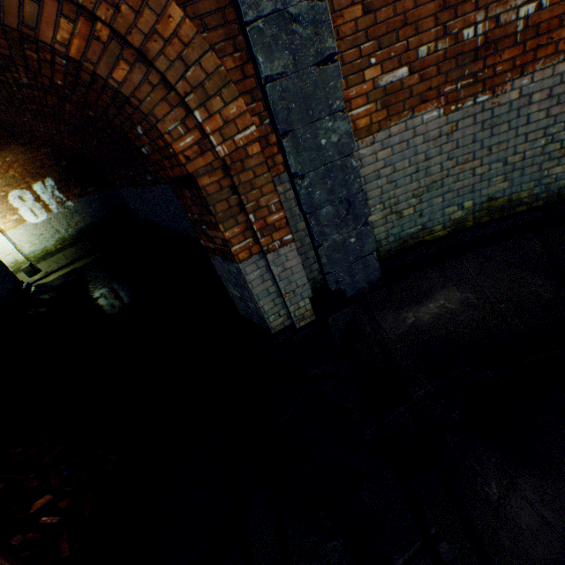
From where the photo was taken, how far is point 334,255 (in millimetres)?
3188

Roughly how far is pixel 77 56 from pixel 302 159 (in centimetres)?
180

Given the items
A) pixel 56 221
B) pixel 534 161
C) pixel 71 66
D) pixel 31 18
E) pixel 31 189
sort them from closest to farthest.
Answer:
pixel 31 18 < pixel 71 66 < pixel 534 161 < pixel 31 189 < pixel 56 221

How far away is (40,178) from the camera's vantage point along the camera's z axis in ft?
42.5

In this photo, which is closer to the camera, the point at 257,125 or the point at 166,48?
the point at 166,48

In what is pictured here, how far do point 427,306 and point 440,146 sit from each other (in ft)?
5.81

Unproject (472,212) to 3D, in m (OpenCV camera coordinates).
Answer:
(2.32, -0.85, 3.44)

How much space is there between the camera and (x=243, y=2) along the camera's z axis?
2033 millimetres

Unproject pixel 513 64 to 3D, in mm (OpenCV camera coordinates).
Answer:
(2183, -2067, 2672)

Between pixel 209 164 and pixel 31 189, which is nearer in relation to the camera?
pixel 209 164

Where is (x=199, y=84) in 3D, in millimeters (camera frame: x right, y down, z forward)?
(-646, -1535, 2188)

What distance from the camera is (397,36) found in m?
2.50

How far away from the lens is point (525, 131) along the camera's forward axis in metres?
2.97

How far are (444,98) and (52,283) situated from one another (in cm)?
1323

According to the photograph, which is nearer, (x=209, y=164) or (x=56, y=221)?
(x=209, y=164)

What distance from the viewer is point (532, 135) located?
2.99m

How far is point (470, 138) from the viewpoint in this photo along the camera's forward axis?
3.00m

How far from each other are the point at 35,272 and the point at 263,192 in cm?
1553

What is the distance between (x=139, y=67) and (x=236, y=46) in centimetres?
77

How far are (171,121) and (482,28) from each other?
9.41 ft

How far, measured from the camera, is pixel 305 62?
2297mm

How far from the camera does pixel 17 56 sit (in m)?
2.20

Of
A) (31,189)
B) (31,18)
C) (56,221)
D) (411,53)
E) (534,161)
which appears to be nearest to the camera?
(31,18)
